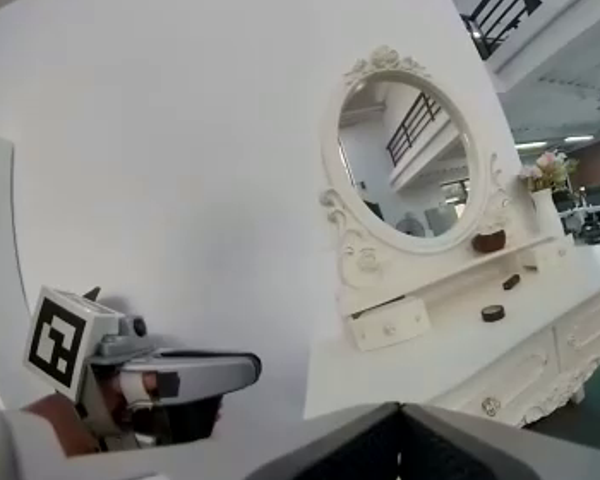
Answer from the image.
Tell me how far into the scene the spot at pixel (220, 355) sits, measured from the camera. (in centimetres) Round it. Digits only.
21
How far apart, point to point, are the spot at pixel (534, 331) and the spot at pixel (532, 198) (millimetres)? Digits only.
658
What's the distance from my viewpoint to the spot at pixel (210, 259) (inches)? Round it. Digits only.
32
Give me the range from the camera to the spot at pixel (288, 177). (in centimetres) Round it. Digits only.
79
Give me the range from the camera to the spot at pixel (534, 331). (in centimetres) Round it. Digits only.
30
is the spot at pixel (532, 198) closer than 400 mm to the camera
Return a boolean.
false
